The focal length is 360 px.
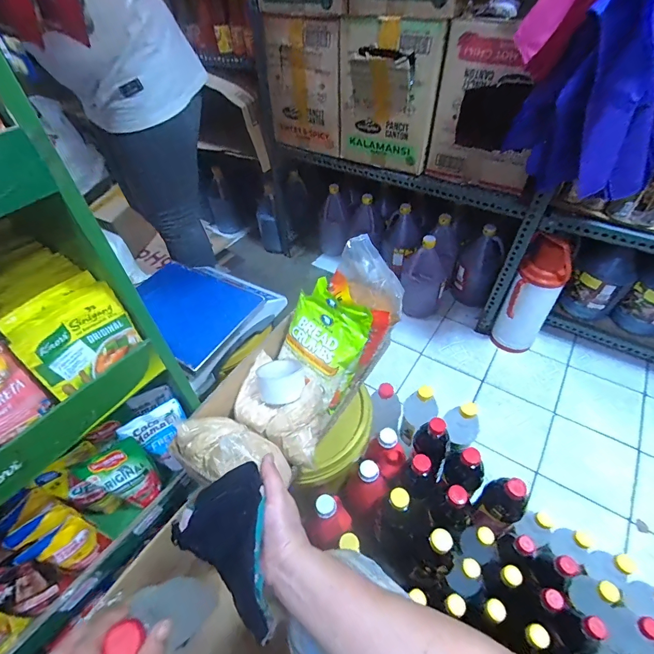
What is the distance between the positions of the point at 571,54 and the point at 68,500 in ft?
3.547

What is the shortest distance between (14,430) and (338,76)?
1032mm

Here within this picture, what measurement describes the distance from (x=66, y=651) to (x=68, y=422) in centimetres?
23.7

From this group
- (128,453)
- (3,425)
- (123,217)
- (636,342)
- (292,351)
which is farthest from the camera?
(123,217)

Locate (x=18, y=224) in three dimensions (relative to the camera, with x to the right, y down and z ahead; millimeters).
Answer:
(-427, -142, 504)

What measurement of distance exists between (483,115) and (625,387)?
0.887m

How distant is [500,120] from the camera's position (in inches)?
32.71

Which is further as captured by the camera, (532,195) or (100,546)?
(532,195)

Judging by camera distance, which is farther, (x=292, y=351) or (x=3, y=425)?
(x=292, y=351)

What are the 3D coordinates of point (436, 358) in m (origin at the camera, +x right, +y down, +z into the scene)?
(0.356, 0.102, 1.183)

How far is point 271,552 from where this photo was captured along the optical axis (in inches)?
14.23

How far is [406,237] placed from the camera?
1351 millimetres

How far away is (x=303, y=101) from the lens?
42.01 inches

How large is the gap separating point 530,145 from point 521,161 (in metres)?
0.066

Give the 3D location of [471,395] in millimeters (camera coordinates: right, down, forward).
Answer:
(452, 214, 1140)

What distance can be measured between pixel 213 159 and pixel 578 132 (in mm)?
1333

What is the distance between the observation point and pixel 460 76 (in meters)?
0.835

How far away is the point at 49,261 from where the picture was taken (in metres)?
0.464

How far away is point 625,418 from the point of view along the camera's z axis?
3.533ft

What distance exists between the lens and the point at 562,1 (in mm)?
563

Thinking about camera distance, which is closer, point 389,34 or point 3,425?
point 3,425

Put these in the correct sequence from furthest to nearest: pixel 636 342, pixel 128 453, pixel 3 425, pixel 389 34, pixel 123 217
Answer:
pixel 123 217 → pixel 636 342 → pixel 389 34 → pixel 128 453 → pixel 3 425

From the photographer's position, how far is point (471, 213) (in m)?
1.174
